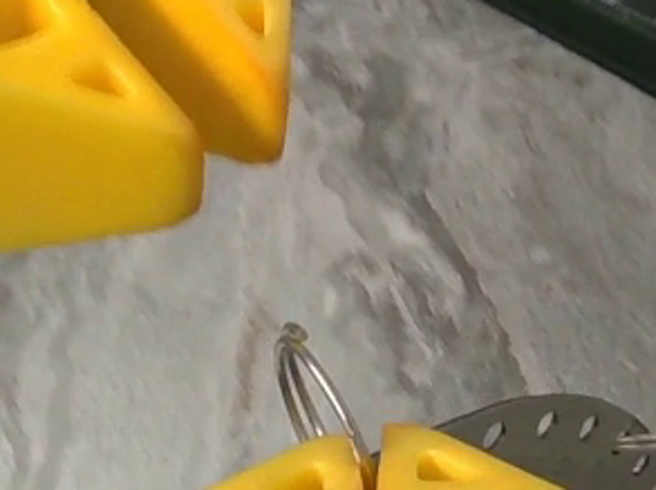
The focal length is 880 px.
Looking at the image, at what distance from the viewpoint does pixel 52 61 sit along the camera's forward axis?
9.9cm

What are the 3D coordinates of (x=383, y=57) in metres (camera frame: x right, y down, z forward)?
(0.042, -0.142, 0.647)

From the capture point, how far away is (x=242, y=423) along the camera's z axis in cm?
43.4

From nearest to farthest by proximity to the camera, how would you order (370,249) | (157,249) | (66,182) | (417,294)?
1. (66,182)
2. (417,294)
3. (370,249)
4. (157,249)

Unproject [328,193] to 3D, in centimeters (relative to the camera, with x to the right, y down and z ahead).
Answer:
(0.0, -3.3, 54.5)

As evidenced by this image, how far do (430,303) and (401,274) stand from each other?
0.027 m

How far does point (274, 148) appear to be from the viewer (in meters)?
0.117

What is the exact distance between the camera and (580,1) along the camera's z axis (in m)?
0.577

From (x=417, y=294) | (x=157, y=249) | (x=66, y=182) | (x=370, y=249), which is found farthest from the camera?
(x=157, y=249)

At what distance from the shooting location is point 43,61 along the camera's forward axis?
3.87 inches

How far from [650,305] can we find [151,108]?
1.257 feet

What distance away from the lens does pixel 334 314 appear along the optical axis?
47.3cm

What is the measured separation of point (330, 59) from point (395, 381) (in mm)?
307

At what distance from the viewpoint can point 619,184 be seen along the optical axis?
0.500 meters

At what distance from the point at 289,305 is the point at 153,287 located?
8.7cm

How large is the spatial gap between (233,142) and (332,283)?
0.370 metres

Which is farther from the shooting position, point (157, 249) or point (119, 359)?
point (157, 249)

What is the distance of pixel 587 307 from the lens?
1.449ft

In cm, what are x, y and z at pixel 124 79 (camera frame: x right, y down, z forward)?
(-2.4, -1.9, 10.1)

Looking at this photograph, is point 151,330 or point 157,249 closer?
point 151,330

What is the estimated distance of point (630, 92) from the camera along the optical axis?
1.832 ft

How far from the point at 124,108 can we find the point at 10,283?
47.7cm

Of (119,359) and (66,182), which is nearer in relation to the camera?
(66,182)
